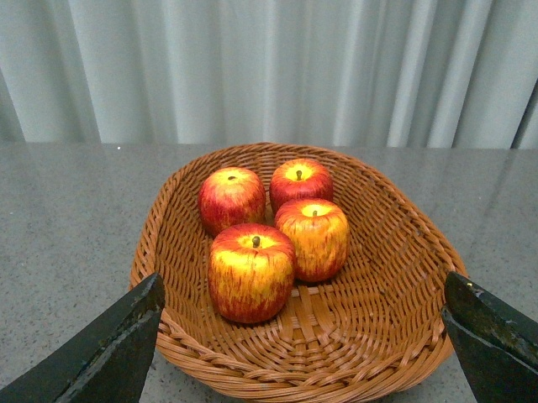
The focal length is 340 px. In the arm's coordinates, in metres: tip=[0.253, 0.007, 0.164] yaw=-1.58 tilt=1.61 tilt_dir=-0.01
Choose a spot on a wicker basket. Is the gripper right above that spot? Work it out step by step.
Wicker basket: pixel (359, 336)
Where the gripper would land: below the picture
Error right in the picture ≈ 0.061 m
Error up in the picture ≈ 0.095 m
Picture right, in the arm's axes = (cos(yaw), sin(yaw)) = (cos(-1.58), sin(-1.58)) = (-0.009, -1.000)
Picture up, in the arm's axes = (-sin(yaw), cos(yaw)) = (1.000, -0.009)
Move = error right × picture right + error up × picture up = 0.061 × (-0.009, -1.000) + 0.095 × (1.000, -0.009) = (0.094, -0.062) m
New position = tip + move = (0.253, 0.007) + (0.094, -0.062) = (0.347, -0.055) m
Length of the move = √(0.094² + (-0.062)²) = 0.113 m
Lined up (within 0.02 m)? 0.113 ≥ 0.02, so no
